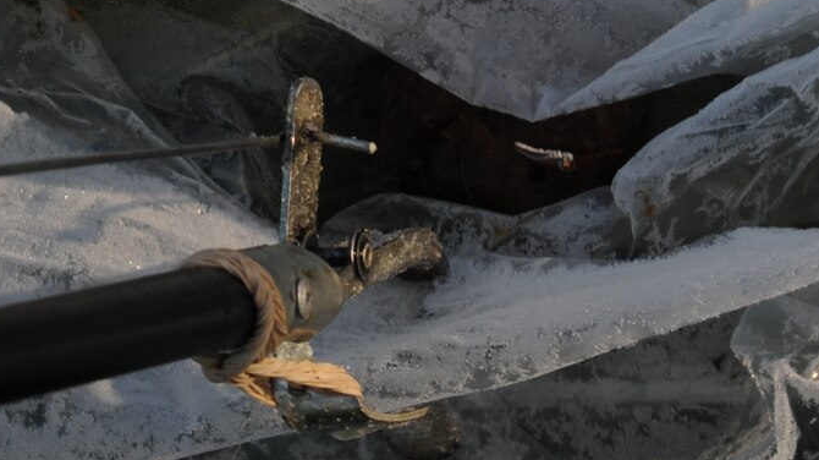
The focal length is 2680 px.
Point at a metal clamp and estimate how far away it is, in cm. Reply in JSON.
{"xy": [334, 288], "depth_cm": 49.9}
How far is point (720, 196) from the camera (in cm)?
57.4
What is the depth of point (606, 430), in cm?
58.4
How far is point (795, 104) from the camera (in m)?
0.56
